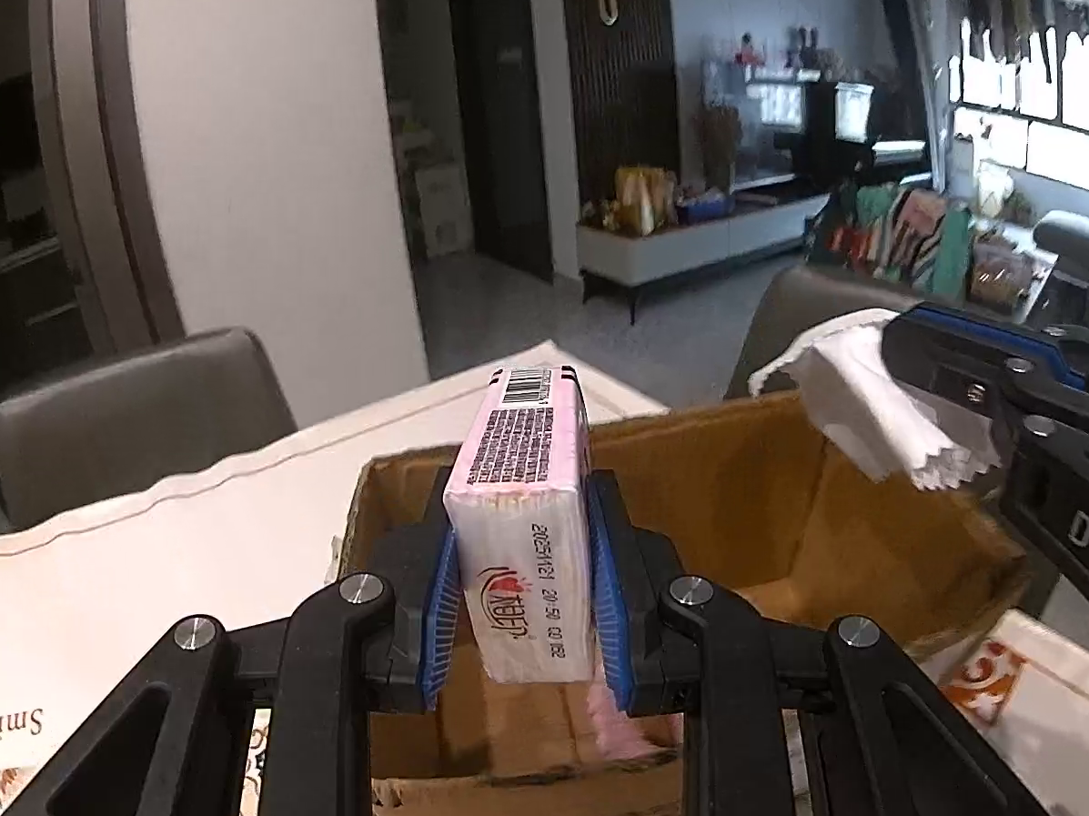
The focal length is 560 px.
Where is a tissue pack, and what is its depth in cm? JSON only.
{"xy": [513, 490], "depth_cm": 9.3}
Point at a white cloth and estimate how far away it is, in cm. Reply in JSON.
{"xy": [887, 425], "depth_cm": 11.7}
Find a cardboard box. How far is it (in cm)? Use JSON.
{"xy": [493, 782], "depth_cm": 10.4}
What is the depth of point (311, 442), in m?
0.510
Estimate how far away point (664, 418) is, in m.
0.243
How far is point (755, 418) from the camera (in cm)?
24.4
